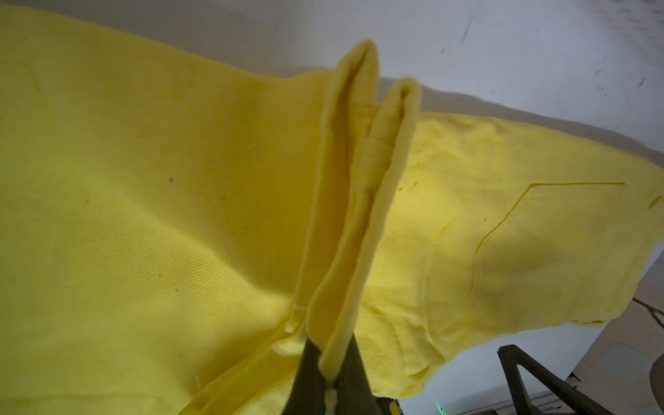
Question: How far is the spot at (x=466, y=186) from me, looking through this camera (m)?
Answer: 0.169 meters

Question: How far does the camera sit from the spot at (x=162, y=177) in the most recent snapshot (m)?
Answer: 0.111 meters

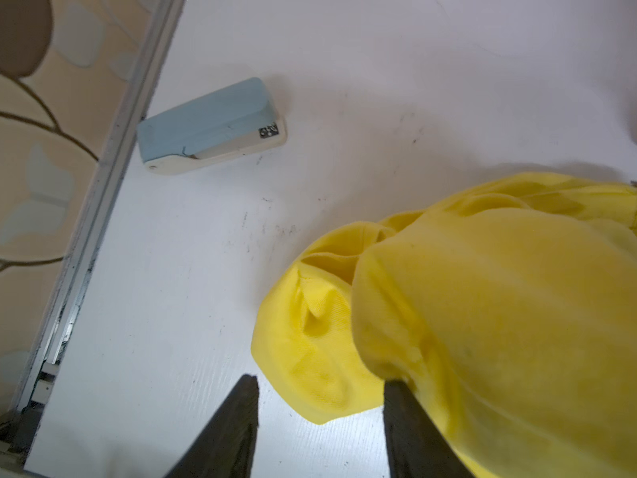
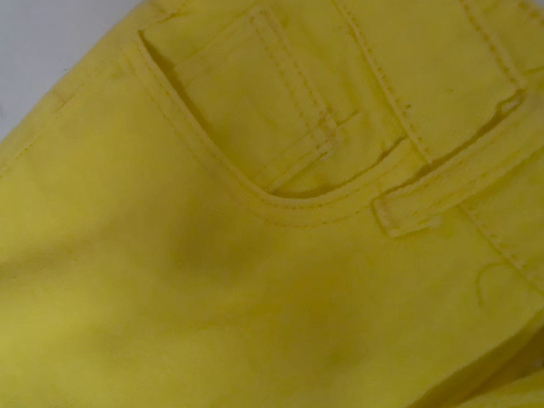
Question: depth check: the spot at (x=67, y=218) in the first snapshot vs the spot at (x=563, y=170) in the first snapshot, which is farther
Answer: The spot at (x=563, y=170) in the first snapshot

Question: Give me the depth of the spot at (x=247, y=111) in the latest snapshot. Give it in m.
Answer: 0.146 meters

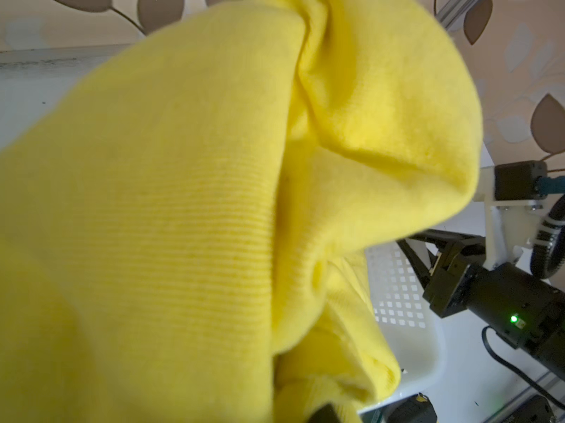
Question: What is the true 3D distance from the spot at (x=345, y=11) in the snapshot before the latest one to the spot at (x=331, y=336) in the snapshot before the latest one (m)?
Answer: 0.109 meters

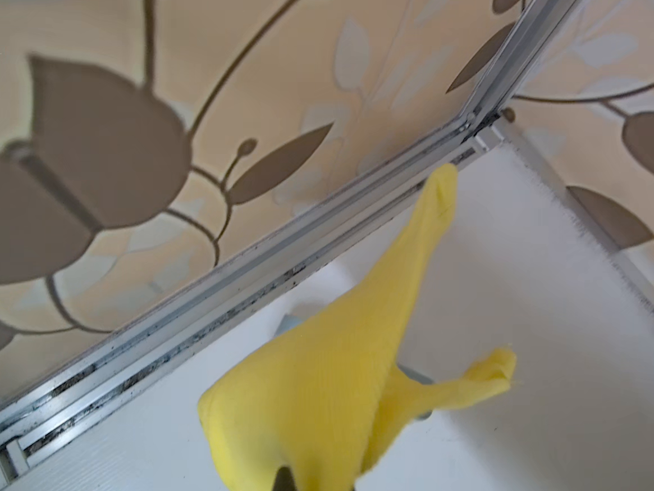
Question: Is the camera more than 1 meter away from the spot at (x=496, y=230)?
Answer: No

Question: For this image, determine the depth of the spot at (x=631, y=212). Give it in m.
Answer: 0.454 meters

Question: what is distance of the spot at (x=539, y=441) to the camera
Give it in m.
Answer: 0.367 meters

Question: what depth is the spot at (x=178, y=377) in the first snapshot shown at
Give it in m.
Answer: 0.144 meters

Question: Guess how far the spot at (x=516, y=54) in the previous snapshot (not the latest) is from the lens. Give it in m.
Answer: 0.564 meters

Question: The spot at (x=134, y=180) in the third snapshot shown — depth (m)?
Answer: 0.147 meters

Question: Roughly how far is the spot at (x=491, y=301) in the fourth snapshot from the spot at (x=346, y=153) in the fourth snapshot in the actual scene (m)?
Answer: 0.245 meters

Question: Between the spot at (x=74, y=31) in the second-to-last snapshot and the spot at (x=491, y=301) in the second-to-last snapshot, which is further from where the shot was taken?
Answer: The spot at (x=74, y=31) in the second-to-last snapshot

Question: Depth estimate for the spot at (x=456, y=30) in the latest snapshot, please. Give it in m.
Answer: 0.356 meters

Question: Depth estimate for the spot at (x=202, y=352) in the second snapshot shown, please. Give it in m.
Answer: 0.285 meters

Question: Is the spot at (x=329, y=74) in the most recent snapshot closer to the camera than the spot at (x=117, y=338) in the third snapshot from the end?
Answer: No

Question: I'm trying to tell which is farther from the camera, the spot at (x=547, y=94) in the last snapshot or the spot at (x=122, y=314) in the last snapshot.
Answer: The spot at (x=547, y=94) in the last snapshot

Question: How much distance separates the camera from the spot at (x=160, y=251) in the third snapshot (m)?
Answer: 0.142 meters

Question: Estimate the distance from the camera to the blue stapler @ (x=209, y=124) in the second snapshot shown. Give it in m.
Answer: 0.252 meters

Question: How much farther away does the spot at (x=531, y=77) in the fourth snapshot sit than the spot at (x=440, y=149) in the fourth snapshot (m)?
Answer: 0.471 meters

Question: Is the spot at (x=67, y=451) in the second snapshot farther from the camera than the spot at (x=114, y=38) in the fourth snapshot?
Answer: No

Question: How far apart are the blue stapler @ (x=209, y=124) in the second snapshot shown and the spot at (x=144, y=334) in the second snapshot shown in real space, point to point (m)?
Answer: 0.216 meters

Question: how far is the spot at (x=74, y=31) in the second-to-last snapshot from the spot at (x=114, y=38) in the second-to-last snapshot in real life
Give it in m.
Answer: 0.051 meters

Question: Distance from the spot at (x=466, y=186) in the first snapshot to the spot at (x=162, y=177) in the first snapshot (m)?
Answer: 0.188 meters

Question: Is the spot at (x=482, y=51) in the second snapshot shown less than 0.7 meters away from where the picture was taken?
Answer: Yes

